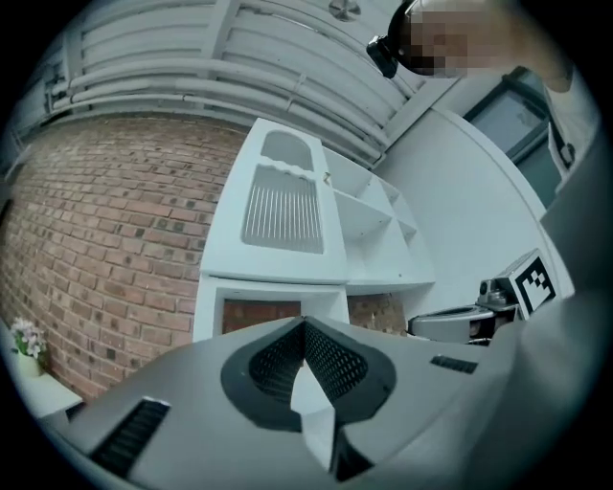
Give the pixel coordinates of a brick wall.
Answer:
[106, 240]

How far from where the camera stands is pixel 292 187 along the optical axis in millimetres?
384

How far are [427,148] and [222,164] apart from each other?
5.417ft

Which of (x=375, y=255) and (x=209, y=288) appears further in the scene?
(x=375, y=255)

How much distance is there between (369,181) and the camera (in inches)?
31.72

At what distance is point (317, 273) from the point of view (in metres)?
0.292

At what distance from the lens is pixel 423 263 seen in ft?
2.258

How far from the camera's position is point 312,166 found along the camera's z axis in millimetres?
461

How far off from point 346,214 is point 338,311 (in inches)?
16.77

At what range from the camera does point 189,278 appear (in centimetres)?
42.5

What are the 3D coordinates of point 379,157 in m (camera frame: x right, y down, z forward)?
(0.745, -0.896, 1.252)

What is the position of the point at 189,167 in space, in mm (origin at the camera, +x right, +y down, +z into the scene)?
(-619, -413, 584)

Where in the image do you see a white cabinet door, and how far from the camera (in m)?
(283,206), 0.339 m

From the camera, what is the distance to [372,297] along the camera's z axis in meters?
0.793

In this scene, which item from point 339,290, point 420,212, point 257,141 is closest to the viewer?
point 339,290

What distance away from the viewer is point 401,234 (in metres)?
0.600

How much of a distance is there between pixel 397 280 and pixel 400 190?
1.154m

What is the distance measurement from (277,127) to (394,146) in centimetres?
147.5

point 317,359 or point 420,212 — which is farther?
point 420,212
